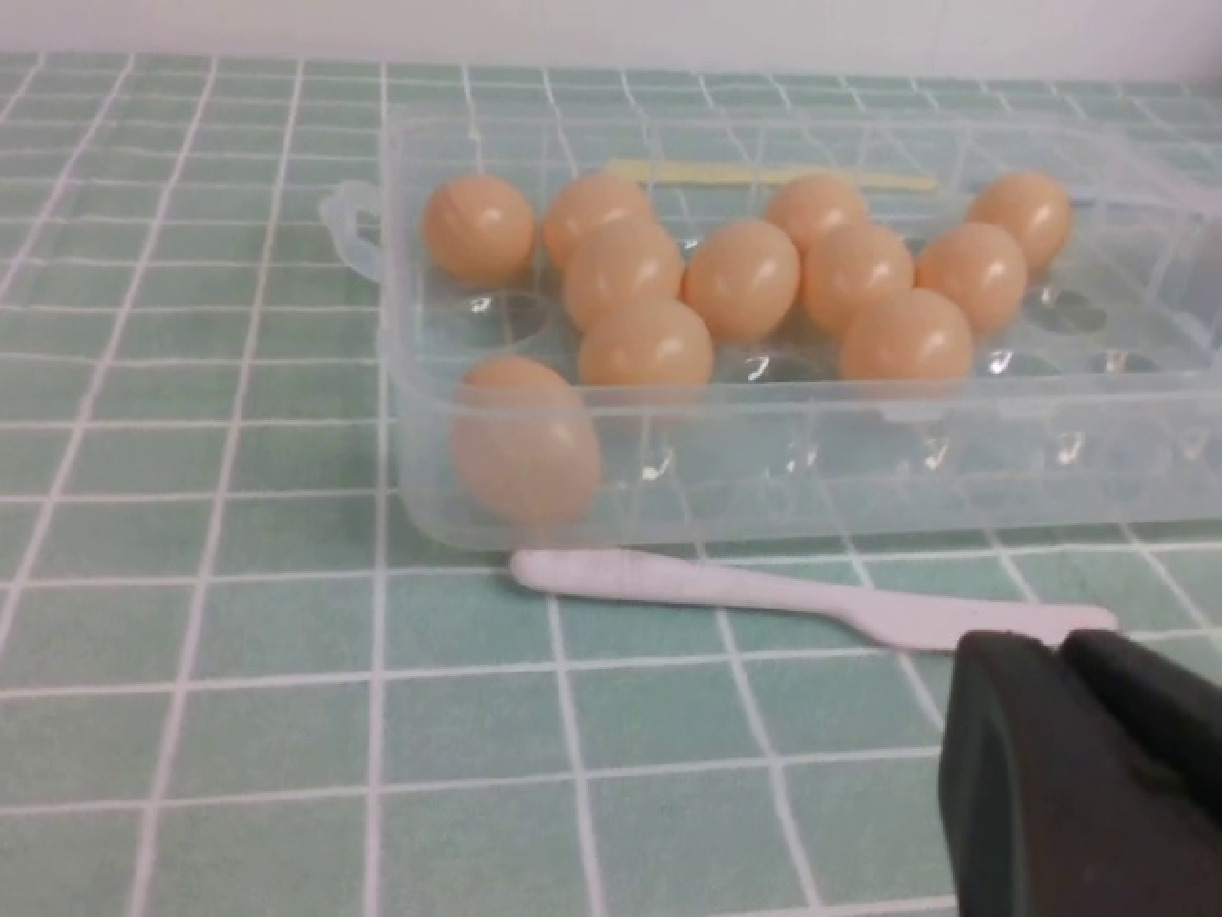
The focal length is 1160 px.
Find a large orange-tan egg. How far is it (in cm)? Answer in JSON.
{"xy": [745, 268], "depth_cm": 42.2}
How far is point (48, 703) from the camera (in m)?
0.290
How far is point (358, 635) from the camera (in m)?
0.315
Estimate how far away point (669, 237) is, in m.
0.434
